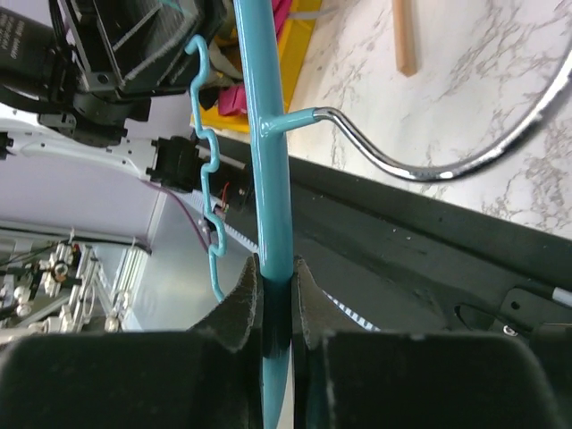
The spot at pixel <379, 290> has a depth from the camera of 38.6 cm.
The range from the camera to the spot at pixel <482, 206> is 32.6 cm.
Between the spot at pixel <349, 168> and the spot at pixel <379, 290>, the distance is 16.1 cm.
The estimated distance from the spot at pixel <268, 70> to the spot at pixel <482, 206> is 29.7 cm.
